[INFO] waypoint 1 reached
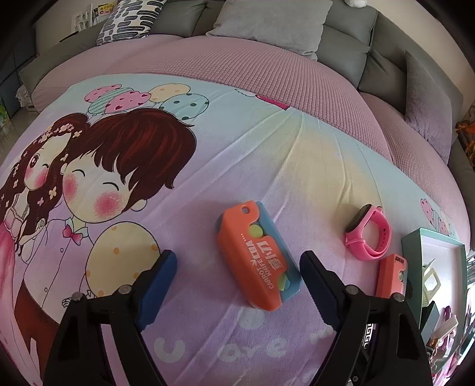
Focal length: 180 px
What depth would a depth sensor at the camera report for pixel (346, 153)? It's roughly 19.7 centimeters from the lens.
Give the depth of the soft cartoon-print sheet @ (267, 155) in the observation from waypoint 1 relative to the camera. Its depth is about 16.8 centimeters.
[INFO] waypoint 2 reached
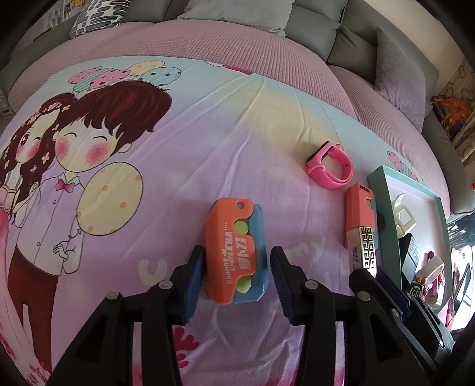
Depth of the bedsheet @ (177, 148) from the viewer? The depth is 14.7 centimeters.
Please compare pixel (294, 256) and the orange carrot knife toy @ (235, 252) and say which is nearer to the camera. Closer: the orange carrot knife toy @ (235, 252)
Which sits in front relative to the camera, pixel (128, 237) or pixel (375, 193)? pixel (128, 237)
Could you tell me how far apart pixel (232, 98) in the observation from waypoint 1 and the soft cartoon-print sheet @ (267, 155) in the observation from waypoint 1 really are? 10.9 centimeters
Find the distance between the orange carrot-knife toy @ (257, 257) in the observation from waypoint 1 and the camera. The depth is 10.3 centimeters.
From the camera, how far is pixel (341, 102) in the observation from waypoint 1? Depth: 29.9 centimeters.
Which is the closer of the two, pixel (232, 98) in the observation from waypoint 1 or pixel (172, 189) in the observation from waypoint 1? Pixel (172, 189) in the observation from waypoint 1 is closer to the camera.
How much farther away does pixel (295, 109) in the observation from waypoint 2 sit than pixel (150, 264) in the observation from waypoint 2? Pixel (295, 109) in the observation from waypoint 2 is 10.0 centimeters farther back.
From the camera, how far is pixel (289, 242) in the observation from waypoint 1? I'd estimate 13.2 centimeters.
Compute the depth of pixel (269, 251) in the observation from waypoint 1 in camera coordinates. It's about 10.6 centimeters away.
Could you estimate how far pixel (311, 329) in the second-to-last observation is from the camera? I'd say 10.4 centimeters.
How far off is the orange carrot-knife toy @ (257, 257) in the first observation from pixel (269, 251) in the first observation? Estimated: 0.8 centimeters.
